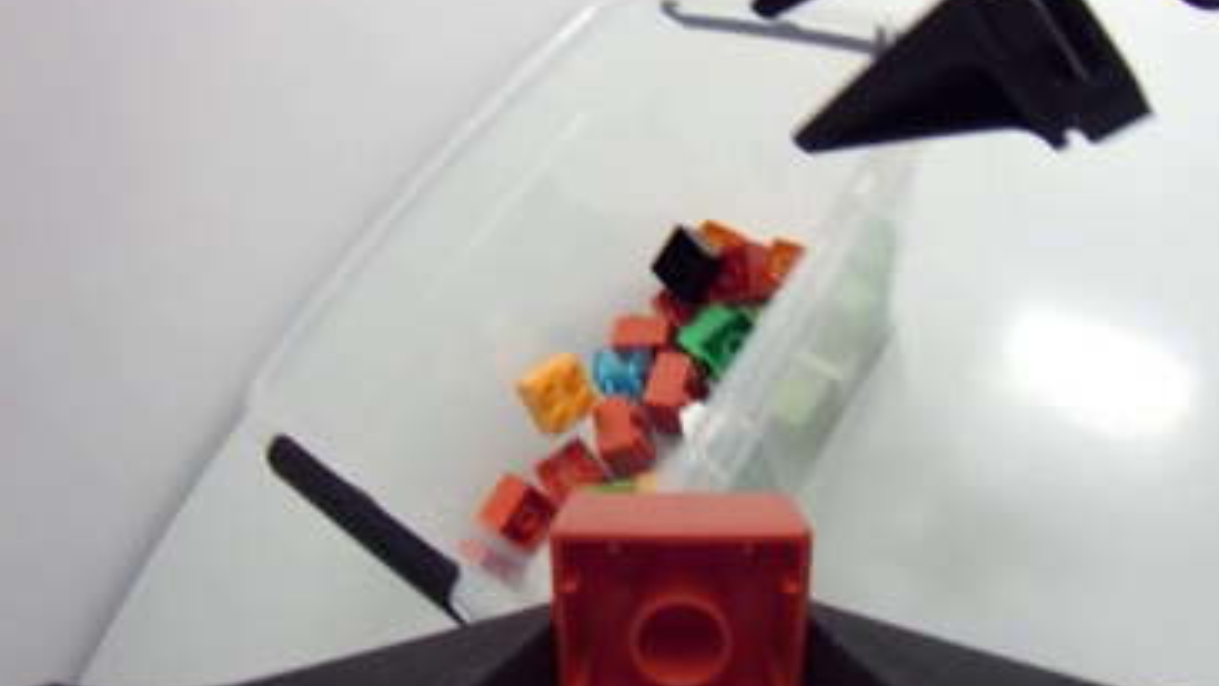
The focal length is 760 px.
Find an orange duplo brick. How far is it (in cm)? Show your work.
Location: (684, 567)
Opposite edges: (554, 622), (804, 622)
Apparent size = 804 - 554 = 250 px
True size ~ 3.2 cm
Distance = focal length * true size / apparent size = 760 * 3.2 / 250 = 9.7 cm
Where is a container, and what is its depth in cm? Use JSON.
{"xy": [624, 141], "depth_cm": 38.5}
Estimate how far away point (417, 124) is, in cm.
57.1
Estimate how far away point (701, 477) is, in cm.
20.8
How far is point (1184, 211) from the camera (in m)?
0.40
